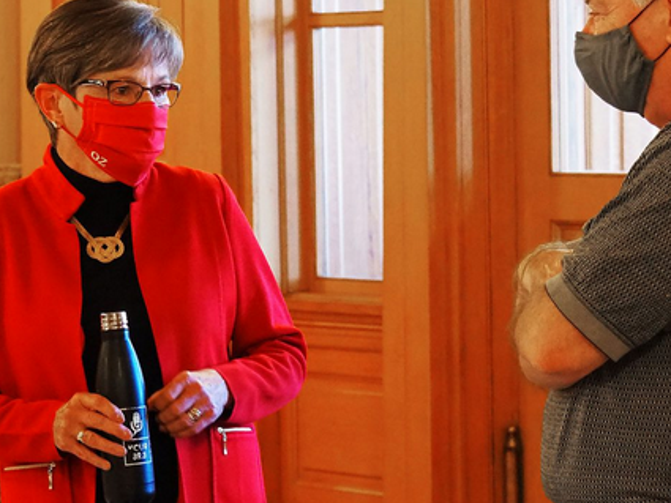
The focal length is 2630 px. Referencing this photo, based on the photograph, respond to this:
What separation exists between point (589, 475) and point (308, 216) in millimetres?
5066

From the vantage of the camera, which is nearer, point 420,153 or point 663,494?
point 663,494

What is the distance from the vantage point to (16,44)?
9334mm

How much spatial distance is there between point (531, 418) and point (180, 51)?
3.74 meters

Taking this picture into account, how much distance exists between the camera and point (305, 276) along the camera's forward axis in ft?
28.2

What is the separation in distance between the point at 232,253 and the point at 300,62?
14.2 feet

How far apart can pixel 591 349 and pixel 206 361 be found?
0.87 meters

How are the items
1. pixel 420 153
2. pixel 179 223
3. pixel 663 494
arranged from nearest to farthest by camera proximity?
pixel 663 494, pixel 179 223, pixel 420 153

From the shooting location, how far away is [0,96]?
9272 mm

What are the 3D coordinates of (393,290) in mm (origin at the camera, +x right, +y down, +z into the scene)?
(175, 118, 7861)

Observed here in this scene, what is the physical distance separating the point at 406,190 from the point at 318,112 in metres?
0.84

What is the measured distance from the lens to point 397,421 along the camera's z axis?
790cm

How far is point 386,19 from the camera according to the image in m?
7.85

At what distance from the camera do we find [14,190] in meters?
4.09

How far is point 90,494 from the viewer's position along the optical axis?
12.7 feet

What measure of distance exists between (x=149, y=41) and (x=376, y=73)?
4290 millimetres

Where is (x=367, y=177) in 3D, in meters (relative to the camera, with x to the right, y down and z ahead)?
(0.10, -0.24, 8.35)

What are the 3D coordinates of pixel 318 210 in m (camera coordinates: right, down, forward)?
(-0.06, -0.13, 8.55)

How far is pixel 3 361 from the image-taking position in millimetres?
3949

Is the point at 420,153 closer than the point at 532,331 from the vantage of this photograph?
No

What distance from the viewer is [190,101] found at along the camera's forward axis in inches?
334

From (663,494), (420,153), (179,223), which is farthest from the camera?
(420,153)

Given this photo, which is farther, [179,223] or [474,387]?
[474,387]
